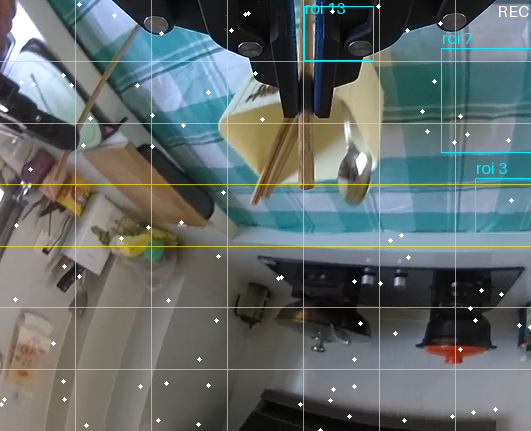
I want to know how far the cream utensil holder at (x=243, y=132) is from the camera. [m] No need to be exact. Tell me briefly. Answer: About 0.37 meters.
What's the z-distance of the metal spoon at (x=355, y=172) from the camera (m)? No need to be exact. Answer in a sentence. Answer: The depth is 0.32 meters.
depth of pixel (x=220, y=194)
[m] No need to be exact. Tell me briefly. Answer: About 0.76 meters.
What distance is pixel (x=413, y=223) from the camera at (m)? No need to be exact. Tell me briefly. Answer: 0.60 meters from the camera.
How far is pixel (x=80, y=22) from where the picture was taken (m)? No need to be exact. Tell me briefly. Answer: About 0.38 meters.
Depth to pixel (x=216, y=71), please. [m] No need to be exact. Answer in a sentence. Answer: The camera is 0.42 meters from pixel (x=216, y=71).
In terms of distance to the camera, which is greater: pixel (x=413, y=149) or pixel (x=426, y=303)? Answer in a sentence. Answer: Pixel (x=426, y=303), it's more distant.
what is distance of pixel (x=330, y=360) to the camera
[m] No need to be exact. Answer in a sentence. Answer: Its depth is about 1.10 meters.
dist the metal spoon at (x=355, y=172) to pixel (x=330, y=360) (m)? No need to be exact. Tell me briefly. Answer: Approximately 1.02 meters.
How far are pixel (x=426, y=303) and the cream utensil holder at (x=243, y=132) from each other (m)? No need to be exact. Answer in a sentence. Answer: My estimate is 0.88 meters.
